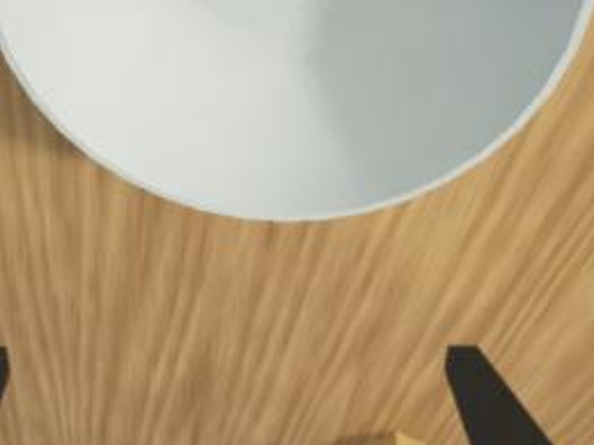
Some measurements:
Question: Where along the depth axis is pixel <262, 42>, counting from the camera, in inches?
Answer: 10.7 in.

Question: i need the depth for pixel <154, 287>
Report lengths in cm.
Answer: 38.7 cm.

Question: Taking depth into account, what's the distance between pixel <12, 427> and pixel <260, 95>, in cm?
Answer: The distance is about 34.7 cm.

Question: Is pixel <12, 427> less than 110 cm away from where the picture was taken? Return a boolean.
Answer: true

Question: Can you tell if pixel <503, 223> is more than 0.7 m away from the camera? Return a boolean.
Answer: false

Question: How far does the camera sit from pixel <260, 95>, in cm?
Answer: I'd say 27.9 cm.

